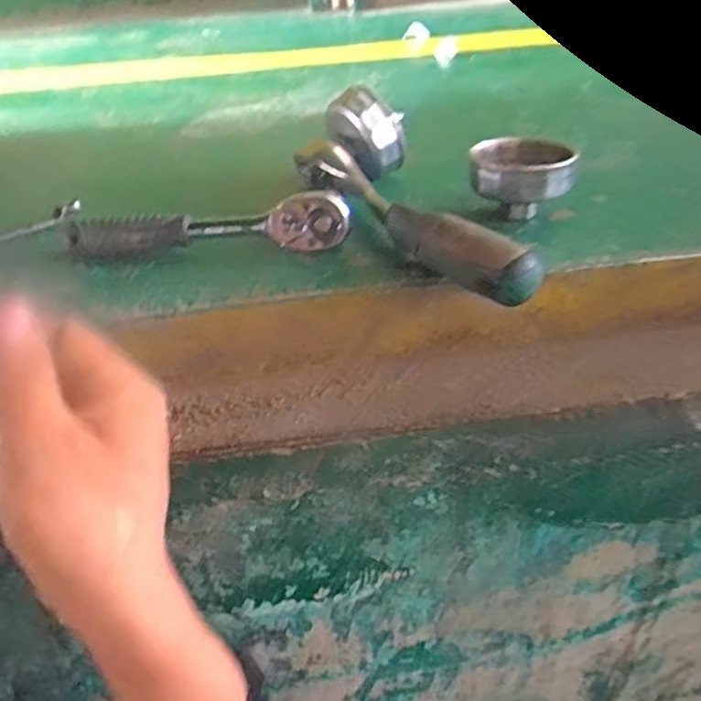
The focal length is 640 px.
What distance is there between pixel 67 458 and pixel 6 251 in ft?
0.861

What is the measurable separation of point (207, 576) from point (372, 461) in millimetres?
136

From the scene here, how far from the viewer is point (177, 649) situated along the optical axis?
0.842 ft

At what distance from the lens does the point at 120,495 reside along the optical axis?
0.243 metres

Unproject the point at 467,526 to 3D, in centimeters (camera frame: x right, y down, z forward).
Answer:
(7.4, 11.2, 40.8)

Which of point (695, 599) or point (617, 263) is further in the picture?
point (695, 599)

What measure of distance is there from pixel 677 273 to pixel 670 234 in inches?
1.37

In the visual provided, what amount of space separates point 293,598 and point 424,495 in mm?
121

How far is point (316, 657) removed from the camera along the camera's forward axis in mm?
469

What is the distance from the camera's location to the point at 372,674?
49.1 cm

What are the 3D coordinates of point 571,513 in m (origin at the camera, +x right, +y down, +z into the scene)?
(0.141, 0.104, 0.411)

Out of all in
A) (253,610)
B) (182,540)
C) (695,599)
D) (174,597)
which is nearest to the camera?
(174,597)

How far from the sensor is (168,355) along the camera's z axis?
1.256ft

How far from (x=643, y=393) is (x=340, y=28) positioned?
1219 mm

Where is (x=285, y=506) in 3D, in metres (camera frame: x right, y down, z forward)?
(-0.039, 0.092, 0.380)

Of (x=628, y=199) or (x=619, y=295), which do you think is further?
(x=628, y=199)

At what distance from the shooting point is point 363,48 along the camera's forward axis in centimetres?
104.8

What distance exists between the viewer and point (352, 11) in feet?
4.476

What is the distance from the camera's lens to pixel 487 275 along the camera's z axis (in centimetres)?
33.6

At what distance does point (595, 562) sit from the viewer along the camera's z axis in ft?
1.441

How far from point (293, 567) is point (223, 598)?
53 mm

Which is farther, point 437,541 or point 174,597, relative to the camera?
point 437,541

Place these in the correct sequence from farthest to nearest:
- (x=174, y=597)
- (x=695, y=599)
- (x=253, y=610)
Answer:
(x=695, y=599) > (x=253, y=610) > (x=174, y=597)
